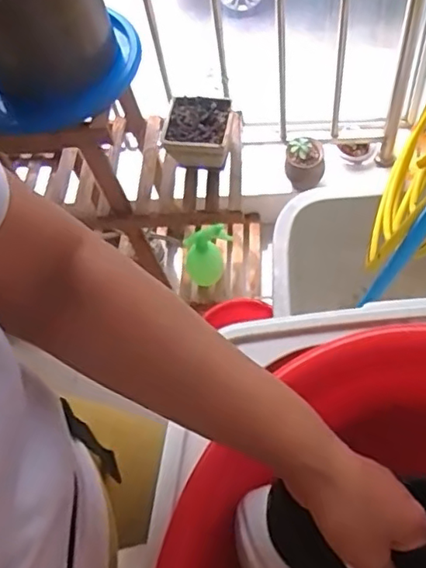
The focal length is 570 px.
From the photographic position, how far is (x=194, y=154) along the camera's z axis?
101.7cm

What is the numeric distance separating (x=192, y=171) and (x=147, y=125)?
0.572 feet

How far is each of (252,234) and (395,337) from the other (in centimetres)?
99.9

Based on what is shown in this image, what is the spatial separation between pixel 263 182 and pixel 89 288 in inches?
41.55

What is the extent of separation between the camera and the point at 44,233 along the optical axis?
36.7 cm

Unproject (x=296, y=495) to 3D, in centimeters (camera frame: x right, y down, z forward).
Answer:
(5.7, 13.3, 39.5)

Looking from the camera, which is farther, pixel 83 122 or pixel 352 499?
pixel 83 122

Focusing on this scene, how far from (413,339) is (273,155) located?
963 millimetres

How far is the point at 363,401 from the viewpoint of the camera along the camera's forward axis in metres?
0.504

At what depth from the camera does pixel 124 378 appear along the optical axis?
39.8 centimetres

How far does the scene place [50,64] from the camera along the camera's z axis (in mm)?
843

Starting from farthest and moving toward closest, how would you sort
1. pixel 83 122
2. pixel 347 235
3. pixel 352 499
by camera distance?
1. pixel 347 235
2. pixel 83 122
3. pixel 352 499

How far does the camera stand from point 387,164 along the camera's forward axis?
1.351 meters

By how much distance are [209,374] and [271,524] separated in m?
0.147

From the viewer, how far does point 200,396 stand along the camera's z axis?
1.266ft

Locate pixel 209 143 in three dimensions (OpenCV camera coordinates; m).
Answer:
(-0.007, -0.249, 0.988)

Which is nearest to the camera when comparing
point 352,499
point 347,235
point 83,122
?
point 352,499

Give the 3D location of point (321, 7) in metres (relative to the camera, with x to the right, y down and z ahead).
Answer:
(0.284, -0.735, 1.398)

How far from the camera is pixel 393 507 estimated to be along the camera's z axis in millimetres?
380

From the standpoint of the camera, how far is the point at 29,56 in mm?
831

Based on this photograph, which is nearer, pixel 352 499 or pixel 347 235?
pixel 352 499

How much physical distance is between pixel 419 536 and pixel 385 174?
1102 mm
